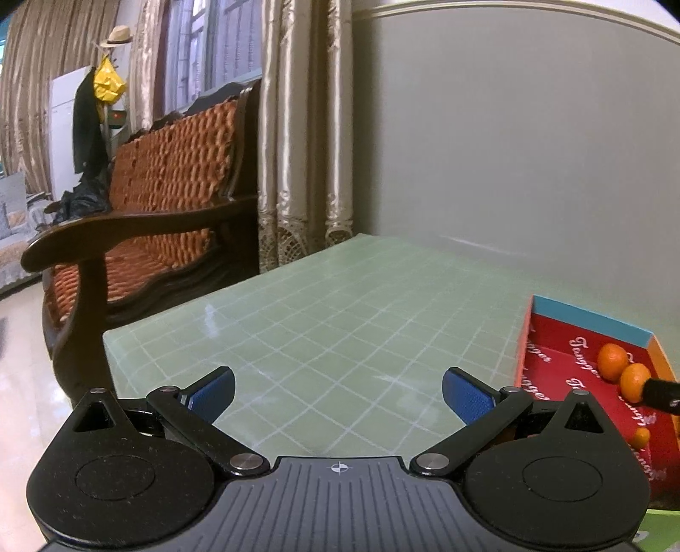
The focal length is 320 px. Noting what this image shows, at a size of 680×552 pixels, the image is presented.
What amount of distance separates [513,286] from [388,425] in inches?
13.60

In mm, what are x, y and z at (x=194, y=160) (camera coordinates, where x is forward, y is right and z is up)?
(818, -434, 398)

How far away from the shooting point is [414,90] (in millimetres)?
541

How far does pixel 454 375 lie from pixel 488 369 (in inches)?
7.00

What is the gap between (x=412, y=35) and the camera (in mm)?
487

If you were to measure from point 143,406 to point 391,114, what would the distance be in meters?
0.682

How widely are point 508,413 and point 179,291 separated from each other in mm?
741

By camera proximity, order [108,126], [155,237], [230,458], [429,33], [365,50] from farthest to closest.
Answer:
[108,126], [155,237], [365,50], [429,33], [230,458]

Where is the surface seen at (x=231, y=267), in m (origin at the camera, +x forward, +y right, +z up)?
(0.763, -0.271, 0.066)

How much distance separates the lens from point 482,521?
41 millimetres

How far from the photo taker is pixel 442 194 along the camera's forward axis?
588 mm

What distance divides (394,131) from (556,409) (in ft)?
2.131

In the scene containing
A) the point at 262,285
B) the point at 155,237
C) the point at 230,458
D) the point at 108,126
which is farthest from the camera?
the point at 108,126

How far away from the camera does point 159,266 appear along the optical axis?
936 mm

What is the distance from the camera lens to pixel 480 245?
0.570 meters

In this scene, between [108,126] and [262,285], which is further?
[108,126]

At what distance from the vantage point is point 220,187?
0.734m

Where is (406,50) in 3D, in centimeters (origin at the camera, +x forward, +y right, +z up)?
(51.2, 13.9, 51.0)

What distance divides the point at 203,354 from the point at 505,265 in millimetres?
532

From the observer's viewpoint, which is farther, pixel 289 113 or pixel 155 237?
pixel 155 237

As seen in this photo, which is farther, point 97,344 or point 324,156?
point 324,156

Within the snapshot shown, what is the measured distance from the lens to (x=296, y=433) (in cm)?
20.6

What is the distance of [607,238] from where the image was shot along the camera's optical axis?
0.400m
